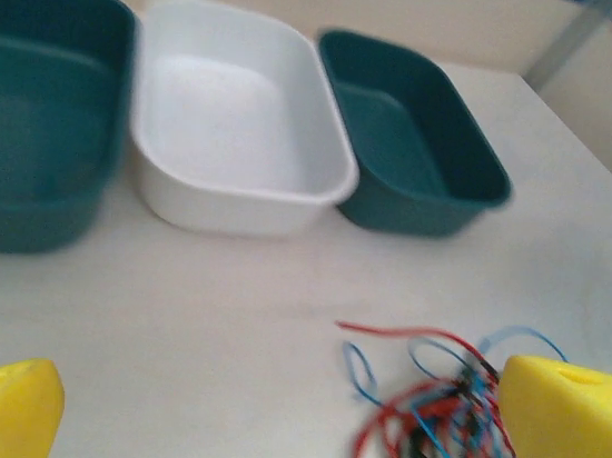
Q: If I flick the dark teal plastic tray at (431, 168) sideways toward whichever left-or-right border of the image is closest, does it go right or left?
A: Right
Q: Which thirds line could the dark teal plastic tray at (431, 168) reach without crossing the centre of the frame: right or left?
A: Right
